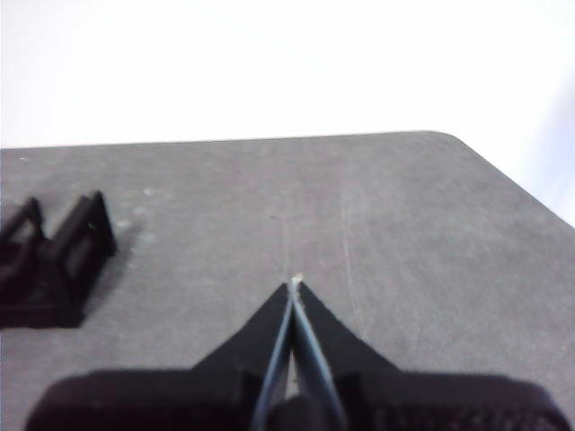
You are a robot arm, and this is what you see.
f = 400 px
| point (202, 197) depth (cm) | 55.8 |
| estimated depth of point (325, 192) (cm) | 57.5 |
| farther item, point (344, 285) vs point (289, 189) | point (289, 189) |
